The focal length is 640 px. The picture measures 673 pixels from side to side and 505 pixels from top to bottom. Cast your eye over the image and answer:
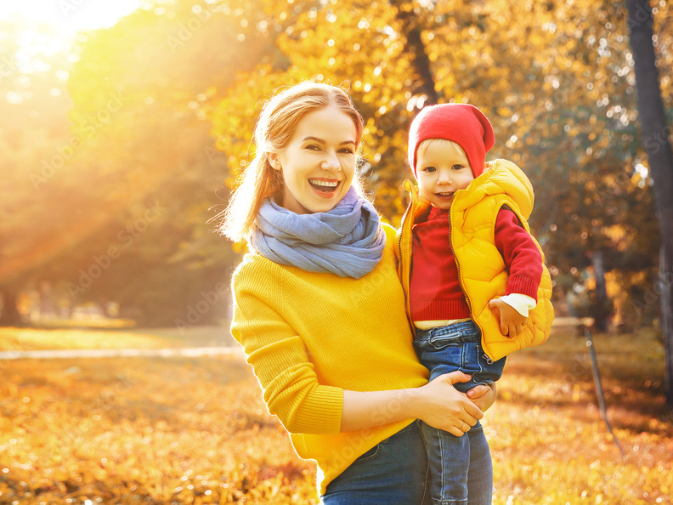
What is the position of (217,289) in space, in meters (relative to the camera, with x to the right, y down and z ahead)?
(-6.05, 1.87, 32.00)

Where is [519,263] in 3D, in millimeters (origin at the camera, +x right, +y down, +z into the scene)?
(620, 39, 2201)

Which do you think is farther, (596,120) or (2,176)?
(2,176)

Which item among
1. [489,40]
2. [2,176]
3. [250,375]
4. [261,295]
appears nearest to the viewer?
[261,295]

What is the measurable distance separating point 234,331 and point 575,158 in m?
12.0

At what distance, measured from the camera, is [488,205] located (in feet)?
7.67

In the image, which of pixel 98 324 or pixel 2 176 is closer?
pixel 2 176

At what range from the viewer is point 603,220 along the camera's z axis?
1438 centimetres

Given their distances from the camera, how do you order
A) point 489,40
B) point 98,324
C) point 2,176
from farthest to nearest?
point 98,324 > point 2,176 > point 489,40

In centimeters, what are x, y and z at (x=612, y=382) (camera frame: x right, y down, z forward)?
(585, 276, 1389)

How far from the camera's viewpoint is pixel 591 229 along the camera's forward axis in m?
14.4

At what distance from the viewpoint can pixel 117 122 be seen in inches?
792

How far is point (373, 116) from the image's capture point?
22.3ft

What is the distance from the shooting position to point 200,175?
22399mm

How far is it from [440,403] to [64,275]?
108 ft

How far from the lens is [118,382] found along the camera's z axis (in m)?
13.0

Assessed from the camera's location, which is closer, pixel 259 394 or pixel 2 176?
pixel 259 394

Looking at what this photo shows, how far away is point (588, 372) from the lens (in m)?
15.5

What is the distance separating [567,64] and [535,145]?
167cm

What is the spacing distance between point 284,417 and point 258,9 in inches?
425

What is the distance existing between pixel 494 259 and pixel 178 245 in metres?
28.7

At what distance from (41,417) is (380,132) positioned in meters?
6.71

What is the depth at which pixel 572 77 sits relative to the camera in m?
12.2
